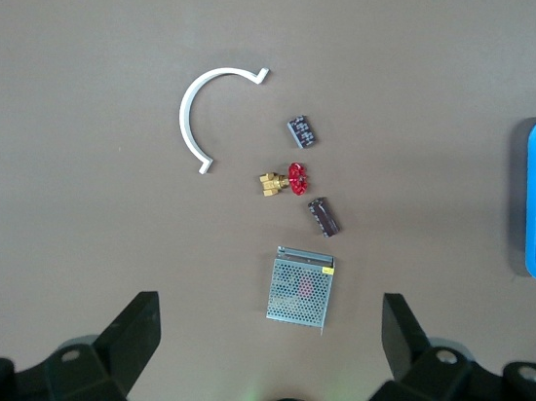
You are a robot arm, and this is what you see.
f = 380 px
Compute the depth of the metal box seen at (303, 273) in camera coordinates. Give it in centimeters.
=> About 62.0 centimetres from the camera.
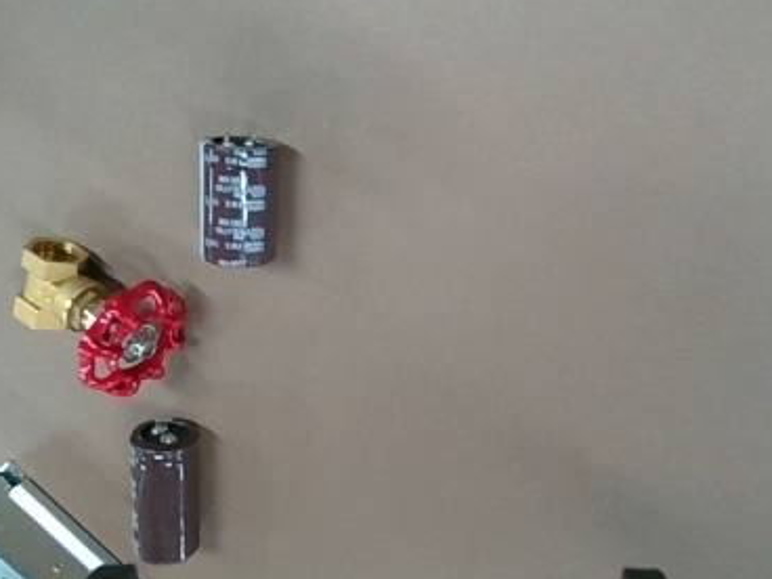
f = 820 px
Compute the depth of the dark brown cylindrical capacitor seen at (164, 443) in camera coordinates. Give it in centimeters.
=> About 35.7 centimetres from the camera.
